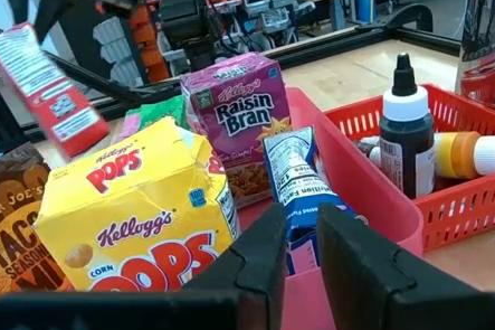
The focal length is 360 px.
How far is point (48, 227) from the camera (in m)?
0.13
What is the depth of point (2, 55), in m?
0.32
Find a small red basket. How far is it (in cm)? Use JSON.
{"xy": [492, 201], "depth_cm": 22.1}
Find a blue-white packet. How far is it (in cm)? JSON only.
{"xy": [301, 190], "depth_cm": 18.9}
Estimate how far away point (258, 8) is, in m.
2.12
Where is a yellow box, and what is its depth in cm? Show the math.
Location: (136, 224)
Edges: (54, 258), (225, 177)
Size in the image = sqrt((225 - 54)^2 + (258 - 177)^2) = 189 px
Real size: about 7.1 cm
Depth = focal length * real size / size in the image = 360 * 7.1 / 189 = 13.5 cm
